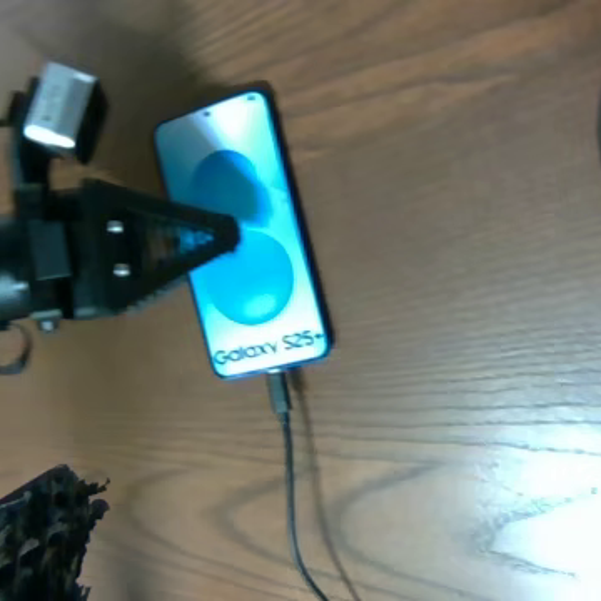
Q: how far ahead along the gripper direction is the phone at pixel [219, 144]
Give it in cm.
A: 26 centimeters.
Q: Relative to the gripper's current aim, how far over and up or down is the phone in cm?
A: Left: 7 centimeters, up: 2 centimeters.
